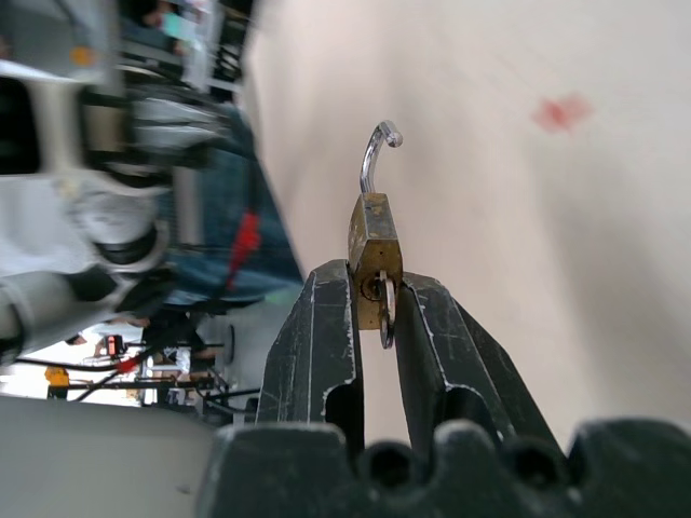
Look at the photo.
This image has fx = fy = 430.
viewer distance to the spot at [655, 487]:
52 mm
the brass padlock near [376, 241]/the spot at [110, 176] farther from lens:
the spot at [110, 176]
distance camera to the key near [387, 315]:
89 mm
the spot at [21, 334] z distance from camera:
344 mm
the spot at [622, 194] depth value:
133 mm
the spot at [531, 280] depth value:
159 mm
